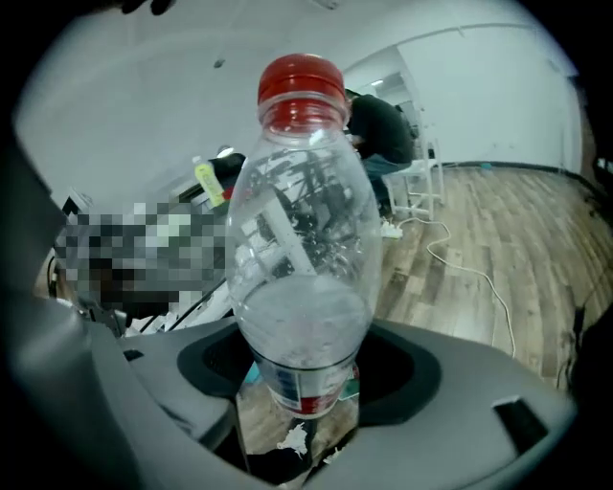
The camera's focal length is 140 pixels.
Query: Straight-line distance, the spot at pixel <250, 118> to the spot at pixel <431, 270>?
[A] 192.0 in [B] 20.3 in [C] 42.9 in [D] 90.8 in
Result: A
Query: I need the actual distance from the spot at pixel <395, 170> to the spot at pixel <181, 181>, not the on-screen one.
[A] 351.7 in [B] 232.7 in [C] 154.0 in
Result: B
Query: Which one is more distant from the lens: the spot at pixel <181, 181> or the spot at pixel <415, 322>?
[A] the spot at pixel <181, 181> [B] the spot at pixel <415, 322>
Result: A
Query: Which one's further back, the spot at pixel <409, 224> or the spot at pixel <250, 118>?
[A] the spot at pixel <250, 118> [B] the spot at pixel <409, 224>
Result: A
Query: How much more distant from the viewpoint is the spot at pixel <395, 170> than the spot at pixel <432, 248>?
[A] 3.6 in [B] 1.7 in [C] 7.9 in
Result: C
Query: Find the distance between the spot at pixel <431, 270> and the camera.
[A] 39.5 in [B] 25.5 in
Result: B
